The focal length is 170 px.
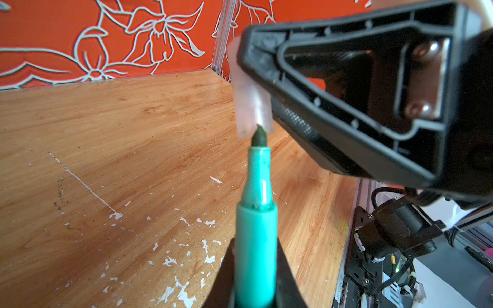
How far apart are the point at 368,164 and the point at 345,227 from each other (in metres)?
0.421

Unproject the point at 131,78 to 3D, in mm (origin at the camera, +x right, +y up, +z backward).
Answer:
(-369, 200, -532)

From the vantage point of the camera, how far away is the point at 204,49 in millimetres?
724

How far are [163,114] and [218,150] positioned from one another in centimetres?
17.7

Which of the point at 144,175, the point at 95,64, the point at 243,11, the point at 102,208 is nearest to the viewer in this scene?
the point at 102,208

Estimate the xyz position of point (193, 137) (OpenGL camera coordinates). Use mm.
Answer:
(-147, 27, -445)

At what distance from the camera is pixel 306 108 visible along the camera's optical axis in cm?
6.4

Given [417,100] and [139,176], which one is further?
[139,176]

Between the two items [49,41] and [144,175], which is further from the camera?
[49,41]

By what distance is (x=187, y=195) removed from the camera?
0.332 metres

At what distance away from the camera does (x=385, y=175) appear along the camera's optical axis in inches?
2.76

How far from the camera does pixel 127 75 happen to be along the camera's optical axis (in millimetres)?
541

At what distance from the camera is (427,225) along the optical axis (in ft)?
0.922

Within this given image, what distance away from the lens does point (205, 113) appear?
0.531m

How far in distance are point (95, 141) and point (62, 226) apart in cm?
16.1

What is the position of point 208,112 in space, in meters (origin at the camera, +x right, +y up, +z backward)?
(-0.132, 0.104, -0.539)

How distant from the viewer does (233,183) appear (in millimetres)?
387

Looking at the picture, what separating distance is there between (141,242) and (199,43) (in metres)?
0.679

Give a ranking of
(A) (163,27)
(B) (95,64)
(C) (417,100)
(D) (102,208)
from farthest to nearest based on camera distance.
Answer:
(A) (163,27)
(B) (95,64)
(D) (102,208)
(C) (417,100)

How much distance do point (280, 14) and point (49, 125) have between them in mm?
684

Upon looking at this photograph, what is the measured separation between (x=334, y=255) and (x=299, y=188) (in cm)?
14.9

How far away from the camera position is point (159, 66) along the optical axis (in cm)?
60.7
